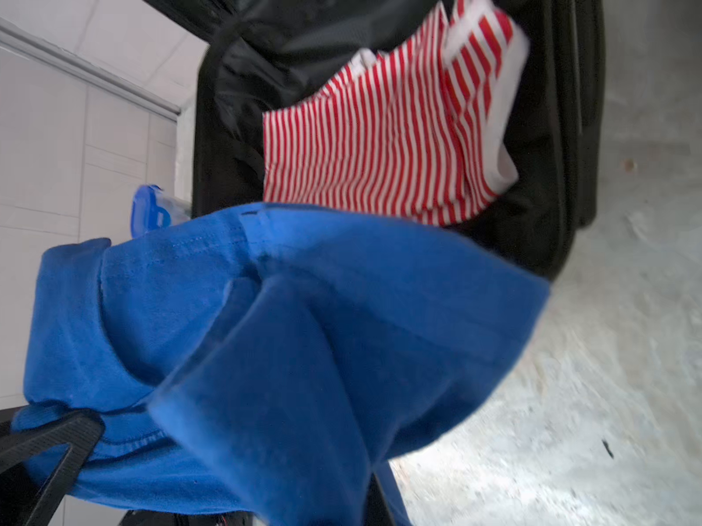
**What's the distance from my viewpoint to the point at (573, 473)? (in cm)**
Close to 23.7 cm.

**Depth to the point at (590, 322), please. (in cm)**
About 24.2 cm from the camera.

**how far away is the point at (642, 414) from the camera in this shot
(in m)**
0.221 m, roughly.

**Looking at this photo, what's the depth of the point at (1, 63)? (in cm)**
The depth is 52.0 cm.

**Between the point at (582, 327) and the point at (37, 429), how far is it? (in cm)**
Best guess: 35.9 cm.

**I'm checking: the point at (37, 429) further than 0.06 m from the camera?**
yes

